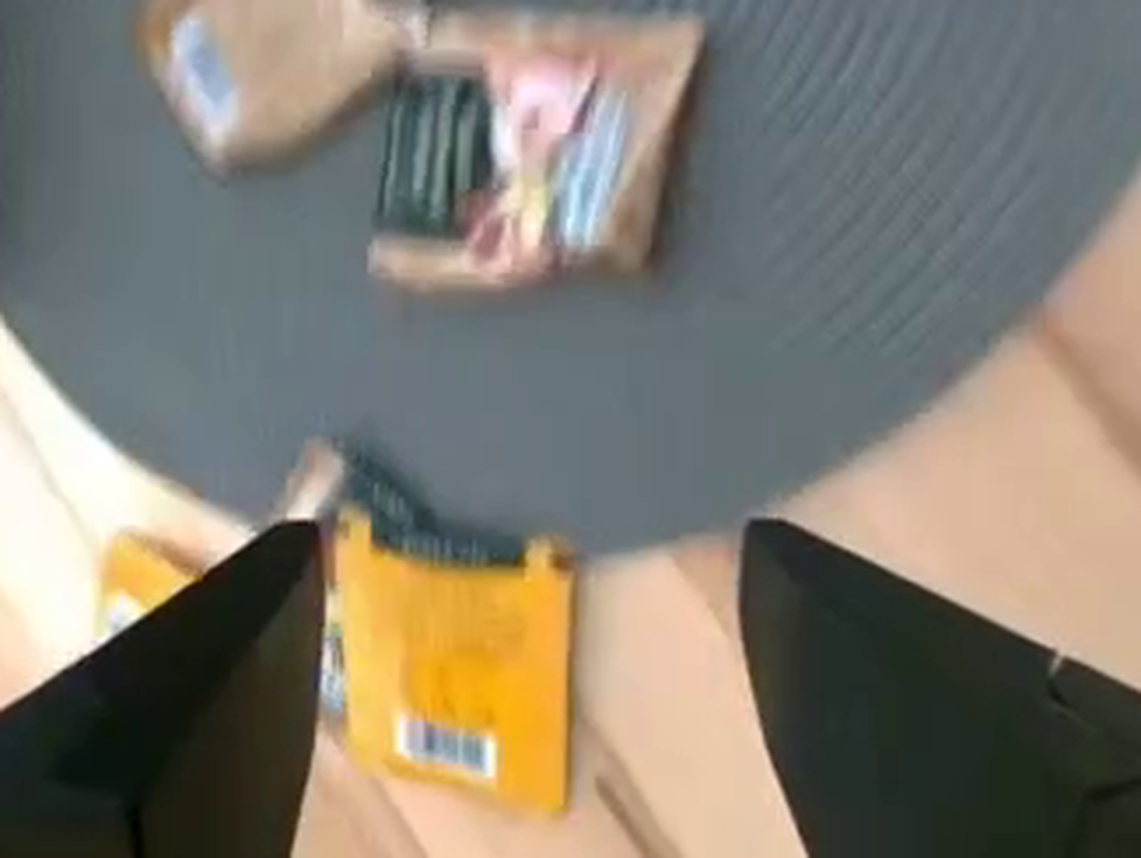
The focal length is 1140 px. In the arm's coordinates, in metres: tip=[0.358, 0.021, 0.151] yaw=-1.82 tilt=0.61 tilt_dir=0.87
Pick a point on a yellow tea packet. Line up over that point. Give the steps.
Yellow tea packet: pixel (453, 604)
Going straight down, the gripper lands at: (874, 413)
Offset right in the picture ≈ -0.099 m
Offset up in the picture ≈ -0.054 m
Picture right, in the arm's axes = (cos(yaw), sin(yaw)) = (cos(-1.82), sin(-1.82)) = (-0.247, -0.969)
Picture up, in the arm's axes = (-sin(yaw), cos(yaw)) = (0.969, -0.247)
Move = offset right × picture right + offset up × picture up = -0.099 × (-0.247, -0.969) + (-0.054) × (0.969, -0.247) = (-0.028, 0.109) m
Target = tip + move = (0.358, 0.021) + (-0.028, 0.109) = (0.330, 0.130) m
Length of the move = √((-0.028)² + 0.109²) = 0.113 m
Lined up before the move (within 0.02 m)? 0.113 ≥ 0.02, so no
